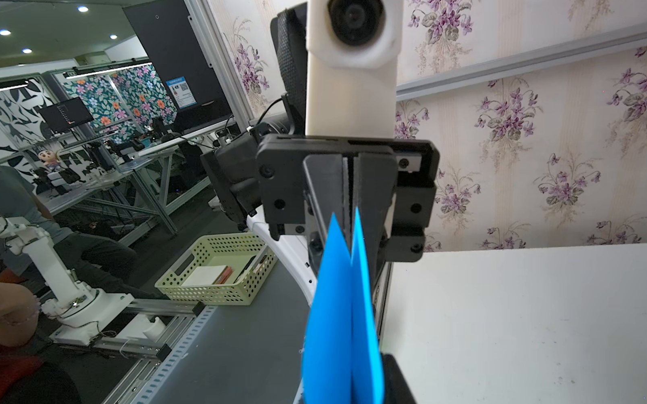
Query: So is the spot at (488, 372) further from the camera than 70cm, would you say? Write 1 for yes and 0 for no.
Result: 0
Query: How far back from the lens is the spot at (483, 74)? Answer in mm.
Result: 489mm
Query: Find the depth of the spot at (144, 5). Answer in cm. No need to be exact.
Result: 70cm
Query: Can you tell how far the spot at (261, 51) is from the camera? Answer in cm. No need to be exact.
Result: 63cm
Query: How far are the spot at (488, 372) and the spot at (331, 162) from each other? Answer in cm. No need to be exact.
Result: 48cm
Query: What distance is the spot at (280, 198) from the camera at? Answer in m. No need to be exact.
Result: 0.16m
